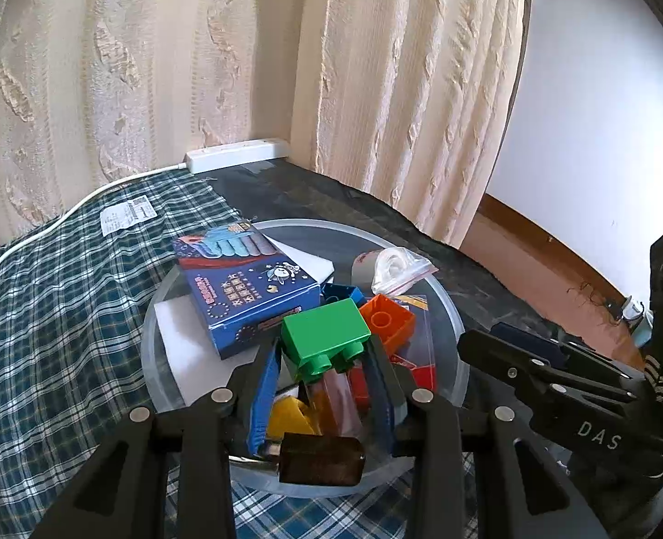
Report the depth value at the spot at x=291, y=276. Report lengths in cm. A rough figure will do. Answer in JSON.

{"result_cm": 15}

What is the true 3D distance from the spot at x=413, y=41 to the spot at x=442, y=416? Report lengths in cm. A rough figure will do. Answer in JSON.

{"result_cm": 72}

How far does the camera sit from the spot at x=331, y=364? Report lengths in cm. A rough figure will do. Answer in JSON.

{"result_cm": 11}

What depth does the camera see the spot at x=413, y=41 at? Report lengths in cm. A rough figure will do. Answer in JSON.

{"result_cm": 48}

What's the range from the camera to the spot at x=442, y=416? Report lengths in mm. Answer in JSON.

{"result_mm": 68}

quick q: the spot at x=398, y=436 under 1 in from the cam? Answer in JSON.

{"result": false}

